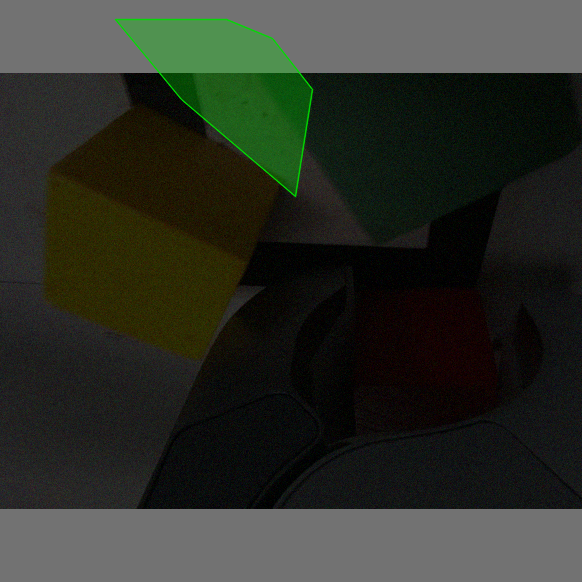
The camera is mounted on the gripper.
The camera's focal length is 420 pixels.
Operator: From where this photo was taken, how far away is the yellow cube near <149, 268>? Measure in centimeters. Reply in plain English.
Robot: The yellow cube near <149, 268> appears at a camera distance of 8.8 centimetres.
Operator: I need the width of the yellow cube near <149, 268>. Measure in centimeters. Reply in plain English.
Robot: In reality, the yellow cube near <149, 268> is 4.0 centimetres wide.
